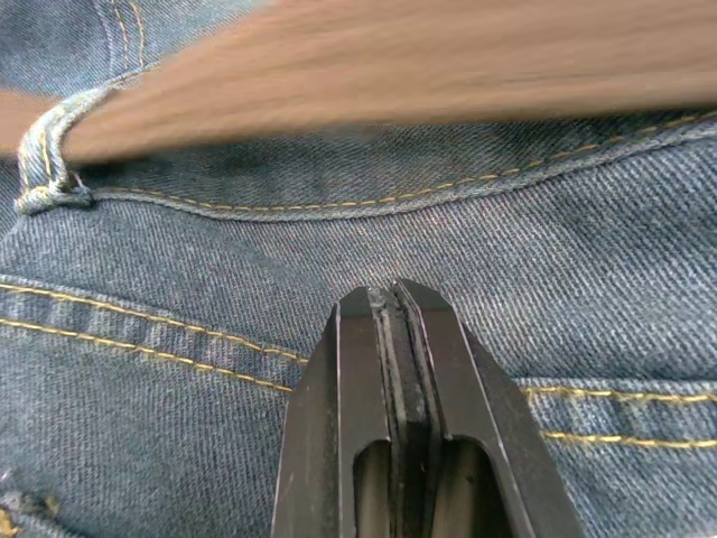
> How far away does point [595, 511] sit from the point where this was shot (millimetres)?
73
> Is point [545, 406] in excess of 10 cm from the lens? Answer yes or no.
No.
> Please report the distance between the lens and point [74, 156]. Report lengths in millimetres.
103
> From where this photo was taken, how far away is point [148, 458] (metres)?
0.084
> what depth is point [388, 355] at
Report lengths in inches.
2.7
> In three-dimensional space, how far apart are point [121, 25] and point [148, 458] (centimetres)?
14.6
